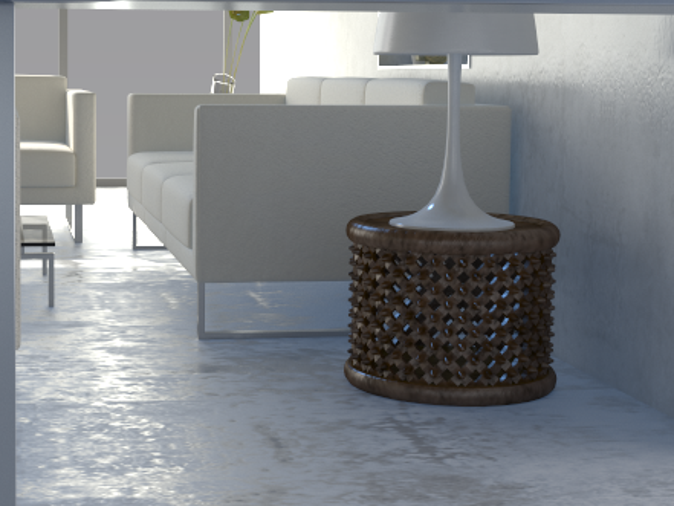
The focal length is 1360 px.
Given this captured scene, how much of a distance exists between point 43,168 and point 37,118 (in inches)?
24.8

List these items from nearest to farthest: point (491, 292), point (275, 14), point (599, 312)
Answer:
point (491, 292), point (599, 312), point (275, 14)

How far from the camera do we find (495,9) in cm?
99

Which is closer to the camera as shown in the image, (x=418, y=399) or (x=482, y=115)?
(x=418, y=399)

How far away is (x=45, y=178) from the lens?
5.17 meters

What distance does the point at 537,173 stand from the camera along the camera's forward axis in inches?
134

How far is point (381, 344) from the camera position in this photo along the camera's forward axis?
113 inches

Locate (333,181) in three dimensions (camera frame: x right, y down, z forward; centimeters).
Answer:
(-1, -18, 339)

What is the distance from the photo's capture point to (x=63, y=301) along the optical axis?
3.91 m

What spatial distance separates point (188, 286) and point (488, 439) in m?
1.85

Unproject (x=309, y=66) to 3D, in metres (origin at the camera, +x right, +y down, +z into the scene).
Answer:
(-0.12, -0.80, 5.78)

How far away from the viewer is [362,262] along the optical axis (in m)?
2.92

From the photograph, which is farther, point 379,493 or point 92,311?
point 92,311

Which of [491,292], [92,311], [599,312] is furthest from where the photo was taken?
[92,311]

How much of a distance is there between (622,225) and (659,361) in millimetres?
309

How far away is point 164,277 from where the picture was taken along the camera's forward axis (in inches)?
174

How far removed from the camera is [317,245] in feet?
11.2

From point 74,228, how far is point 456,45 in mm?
3152

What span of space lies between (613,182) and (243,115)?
89 centimetres

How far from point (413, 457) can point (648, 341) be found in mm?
684

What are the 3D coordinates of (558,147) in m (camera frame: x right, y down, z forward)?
(0.52, -0.25, 3.28)

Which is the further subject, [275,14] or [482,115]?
[275,14]

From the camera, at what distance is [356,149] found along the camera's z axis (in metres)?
3.40
